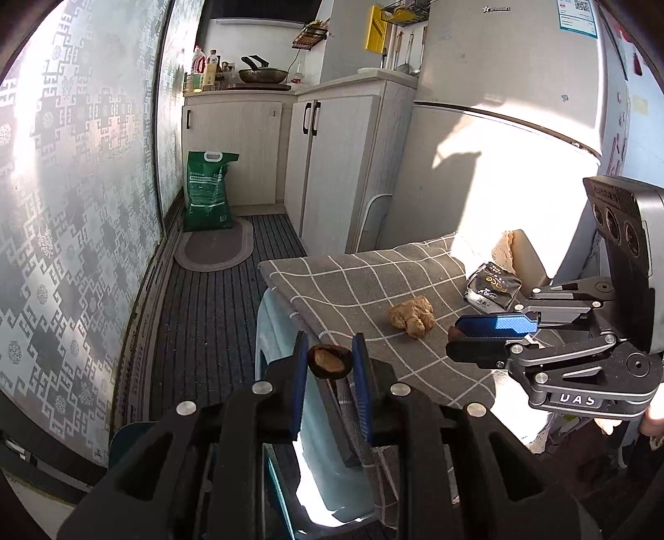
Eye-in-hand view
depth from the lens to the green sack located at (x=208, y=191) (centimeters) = 113.6
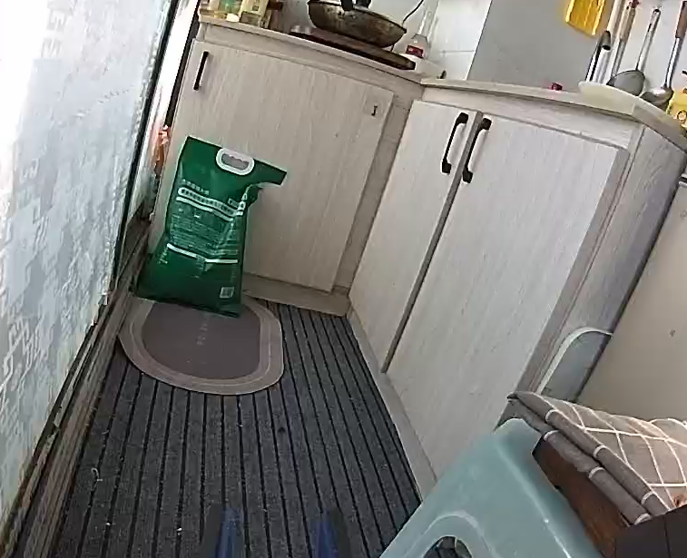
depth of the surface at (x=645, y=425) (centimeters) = 38.1
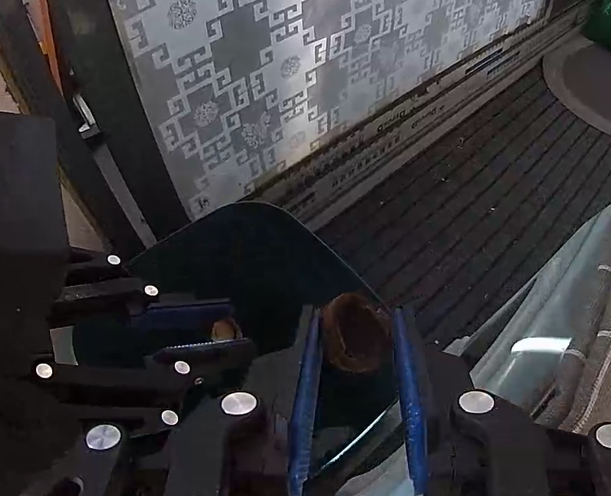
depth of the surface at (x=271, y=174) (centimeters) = 59.0
